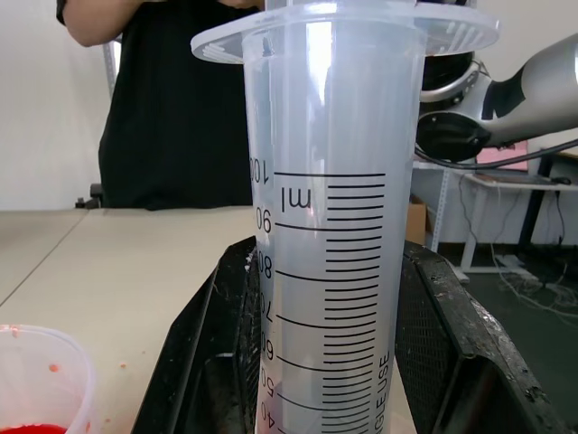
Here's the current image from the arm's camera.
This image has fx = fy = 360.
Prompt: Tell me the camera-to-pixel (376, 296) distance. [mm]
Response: 76

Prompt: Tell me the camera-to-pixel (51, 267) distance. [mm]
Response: 429

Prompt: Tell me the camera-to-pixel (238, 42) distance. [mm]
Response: 75

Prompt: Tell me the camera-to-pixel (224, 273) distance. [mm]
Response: 76

